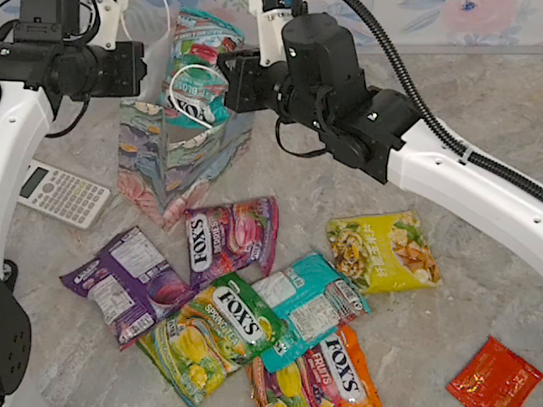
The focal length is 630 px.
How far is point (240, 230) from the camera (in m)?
0.930
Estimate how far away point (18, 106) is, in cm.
54.6
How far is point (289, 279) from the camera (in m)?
0.901
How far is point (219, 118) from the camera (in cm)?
80.9
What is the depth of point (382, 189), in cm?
103.6
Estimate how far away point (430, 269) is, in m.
0.928
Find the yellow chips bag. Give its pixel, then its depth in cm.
(387, 252), 94.1 cm
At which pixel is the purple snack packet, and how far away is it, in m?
(131, 283), 0.891 m
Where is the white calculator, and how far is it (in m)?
(52, 191), 1.008 m
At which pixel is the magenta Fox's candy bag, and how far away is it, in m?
(235, 237), 0.927 m
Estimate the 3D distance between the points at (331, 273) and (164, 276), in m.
0.242
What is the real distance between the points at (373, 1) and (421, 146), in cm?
67.0
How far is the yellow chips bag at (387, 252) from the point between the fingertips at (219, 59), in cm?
39.7
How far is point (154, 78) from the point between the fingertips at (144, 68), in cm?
3.9
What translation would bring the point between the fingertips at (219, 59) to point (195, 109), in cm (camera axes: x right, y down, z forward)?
-3.2, 6.4, 2.4
